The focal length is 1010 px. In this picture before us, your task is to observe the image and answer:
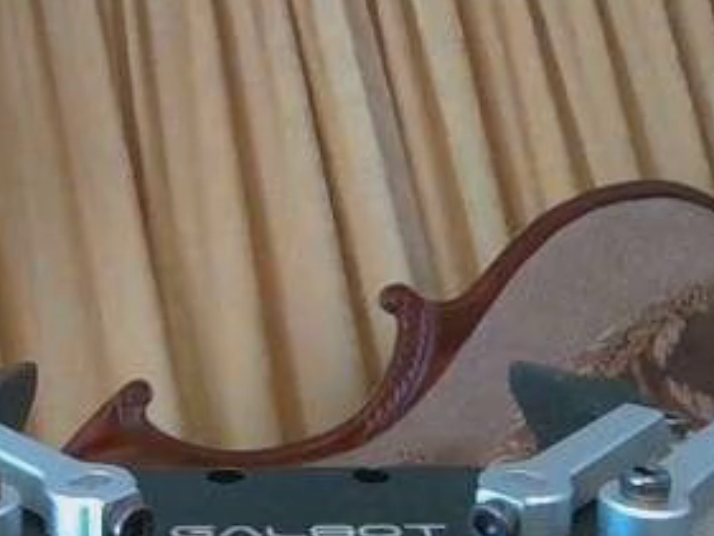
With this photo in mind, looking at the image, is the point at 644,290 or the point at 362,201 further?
the point at 362,201

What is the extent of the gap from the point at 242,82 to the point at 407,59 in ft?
1.484

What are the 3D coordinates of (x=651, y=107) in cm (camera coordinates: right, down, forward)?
(79.7, -44.5, 282.6)

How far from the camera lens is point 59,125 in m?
2.468

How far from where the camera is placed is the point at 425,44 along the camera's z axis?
105.87 inches

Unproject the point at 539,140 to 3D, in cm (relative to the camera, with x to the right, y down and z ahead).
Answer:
(48.7, -34.9, 277.2)

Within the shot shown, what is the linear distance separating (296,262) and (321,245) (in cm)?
7.9

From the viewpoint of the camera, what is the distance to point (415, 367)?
2103 millimetres

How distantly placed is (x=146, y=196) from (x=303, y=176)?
40.7 cm

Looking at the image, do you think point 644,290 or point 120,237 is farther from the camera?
point 120,237

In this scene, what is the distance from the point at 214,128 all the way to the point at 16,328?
712 millimetres

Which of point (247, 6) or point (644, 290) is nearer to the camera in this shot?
point (644, 290)

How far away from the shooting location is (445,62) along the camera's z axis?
8.852 feet

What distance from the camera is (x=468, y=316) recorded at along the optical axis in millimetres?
2140

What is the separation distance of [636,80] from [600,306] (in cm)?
98.1

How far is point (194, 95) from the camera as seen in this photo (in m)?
2.548

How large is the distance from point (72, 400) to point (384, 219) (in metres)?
0.904

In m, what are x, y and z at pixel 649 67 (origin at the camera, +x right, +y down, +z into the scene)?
(0.795, -0.558, 2.826)

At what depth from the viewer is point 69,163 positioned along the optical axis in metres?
2.471

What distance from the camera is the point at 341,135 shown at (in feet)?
8.528

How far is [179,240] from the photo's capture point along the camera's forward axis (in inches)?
100.11
